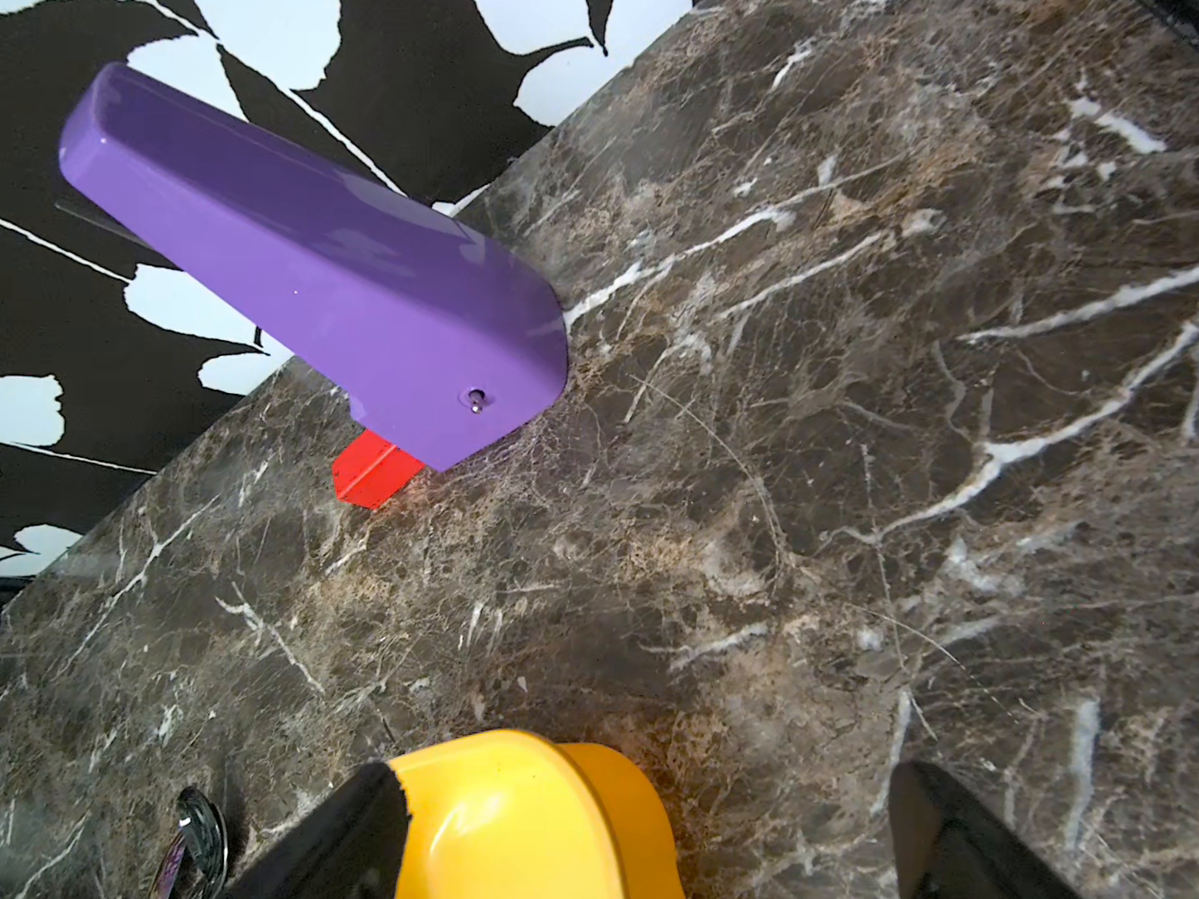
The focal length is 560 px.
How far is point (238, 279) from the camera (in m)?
0.22
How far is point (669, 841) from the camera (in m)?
0.22
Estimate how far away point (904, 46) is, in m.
0.27
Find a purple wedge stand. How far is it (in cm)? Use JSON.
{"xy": [414, 312], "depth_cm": 25.3}
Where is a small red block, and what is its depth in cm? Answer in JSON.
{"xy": [376, 467], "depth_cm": 34.6}
